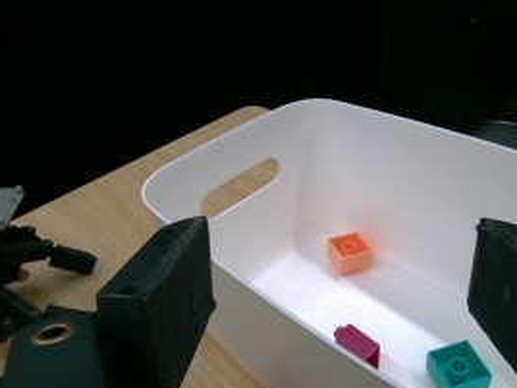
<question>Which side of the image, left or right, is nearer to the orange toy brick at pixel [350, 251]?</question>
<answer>Right</answer>
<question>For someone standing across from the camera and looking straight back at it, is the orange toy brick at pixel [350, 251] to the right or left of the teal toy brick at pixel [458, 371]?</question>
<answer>Right</answer>
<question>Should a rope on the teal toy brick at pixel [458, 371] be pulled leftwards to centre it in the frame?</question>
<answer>Yes</answer>
